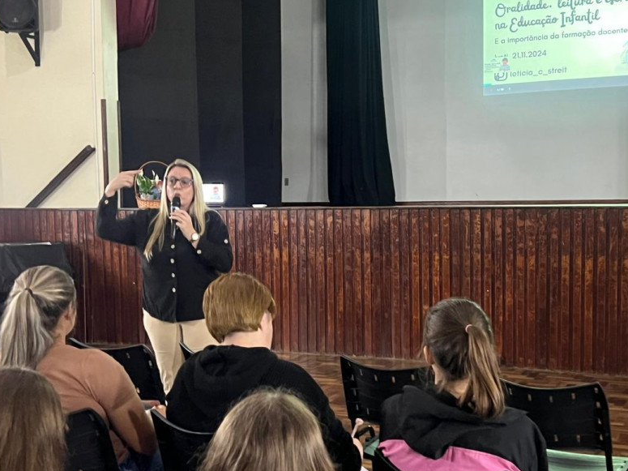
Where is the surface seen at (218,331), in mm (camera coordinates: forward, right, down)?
(2163, -263, 265)

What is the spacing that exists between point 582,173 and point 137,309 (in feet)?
15.5

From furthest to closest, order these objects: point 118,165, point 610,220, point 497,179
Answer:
1. point 497,179
2. point 118,165
3. point 610,220

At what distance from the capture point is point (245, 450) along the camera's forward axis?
1.16 m

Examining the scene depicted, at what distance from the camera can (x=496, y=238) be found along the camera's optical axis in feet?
17.6

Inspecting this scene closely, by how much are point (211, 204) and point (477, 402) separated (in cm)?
601

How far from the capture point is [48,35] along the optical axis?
23.5 ft

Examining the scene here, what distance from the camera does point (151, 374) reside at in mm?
3034

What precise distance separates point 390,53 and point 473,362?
7574 mm

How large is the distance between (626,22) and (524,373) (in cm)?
412

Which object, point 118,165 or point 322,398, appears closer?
point 322,398

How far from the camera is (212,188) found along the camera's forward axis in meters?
7.83

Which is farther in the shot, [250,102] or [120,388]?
[250,102]

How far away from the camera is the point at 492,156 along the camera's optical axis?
28.1 ft

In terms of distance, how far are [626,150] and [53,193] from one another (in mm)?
5616

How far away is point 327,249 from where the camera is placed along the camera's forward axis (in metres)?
5.87

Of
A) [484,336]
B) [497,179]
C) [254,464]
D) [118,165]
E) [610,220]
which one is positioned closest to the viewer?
[254,464]

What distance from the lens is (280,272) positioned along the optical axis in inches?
238

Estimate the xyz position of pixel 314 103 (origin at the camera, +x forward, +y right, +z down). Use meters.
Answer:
(9.60, 0.00, -1.61)

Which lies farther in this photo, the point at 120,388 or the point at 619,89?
the point at 619,89

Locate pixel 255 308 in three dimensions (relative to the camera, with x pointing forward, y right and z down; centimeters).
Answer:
(215, -16, 20)

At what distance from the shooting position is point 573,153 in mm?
8179

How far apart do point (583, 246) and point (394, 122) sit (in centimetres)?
428
